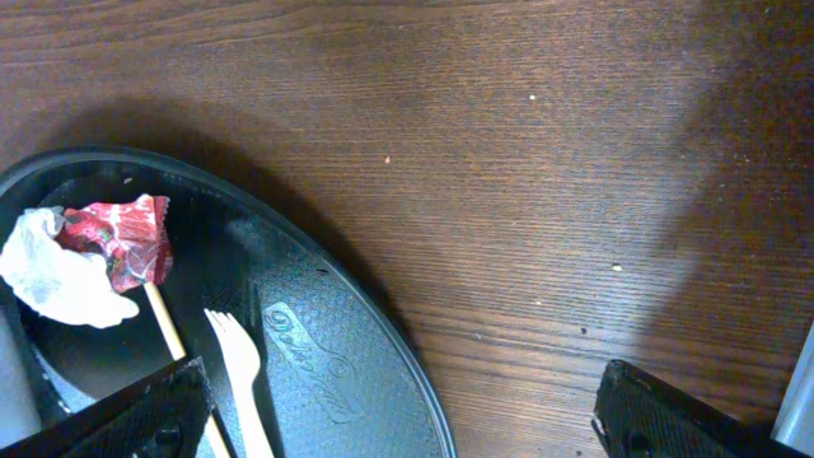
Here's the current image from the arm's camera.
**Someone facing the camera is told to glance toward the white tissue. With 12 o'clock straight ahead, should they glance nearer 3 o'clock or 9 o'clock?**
3 o'clock

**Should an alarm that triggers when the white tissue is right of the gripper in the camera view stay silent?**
Yes

